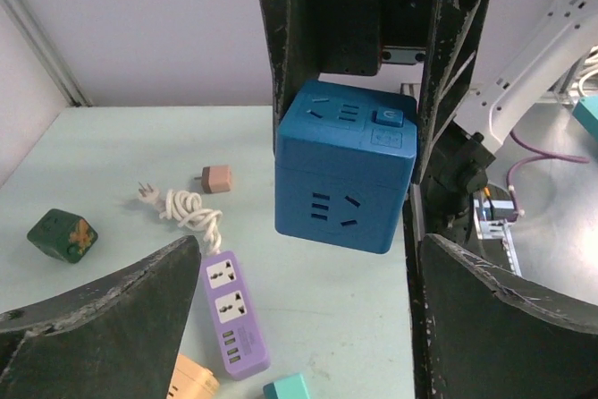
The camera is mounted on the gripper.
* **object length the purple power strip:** 16 centimeters.
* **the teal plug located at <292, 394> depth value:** 41 centimeters.
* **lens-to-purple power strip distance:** 47 centimeters.
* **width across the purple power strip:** 5 centimeters.
